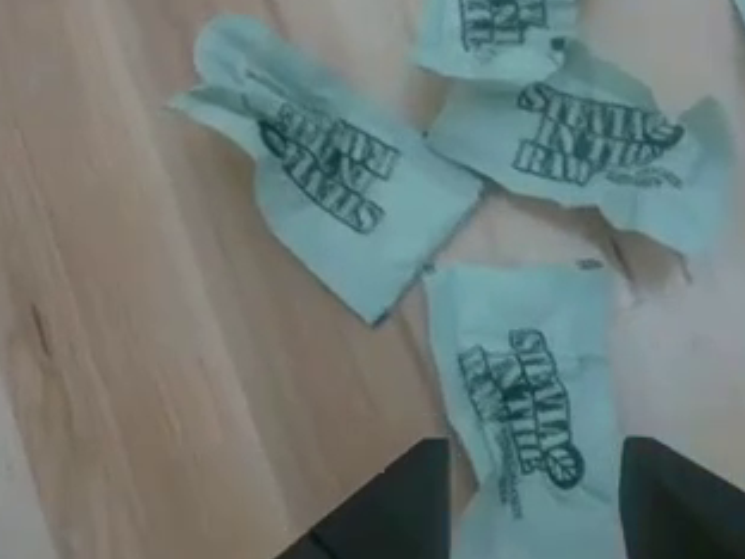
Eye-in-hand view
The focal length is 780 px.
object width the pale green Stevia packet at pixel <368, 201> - 0.031 meters.
